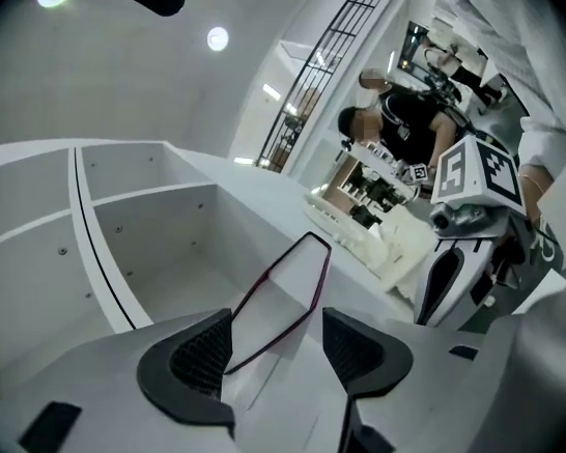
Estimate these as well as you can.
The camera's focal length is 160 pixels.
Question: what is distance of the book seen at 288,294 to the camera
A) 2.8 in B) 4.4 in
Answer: B

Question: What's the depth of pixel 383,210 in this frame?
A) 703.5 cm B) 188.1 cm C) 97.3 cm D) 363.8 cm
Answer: D

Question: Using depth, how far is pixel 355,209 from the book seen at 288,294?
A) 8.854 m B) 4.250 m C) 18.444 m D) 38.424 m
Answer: B

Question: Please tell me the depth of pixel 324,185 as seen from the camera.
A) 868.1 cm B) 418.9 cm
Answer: B

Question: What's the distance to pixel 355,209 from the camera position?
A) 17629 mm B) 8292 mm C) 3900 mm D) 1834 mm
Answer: C

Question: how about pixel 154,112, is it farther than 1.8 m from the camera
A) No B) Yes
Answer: B

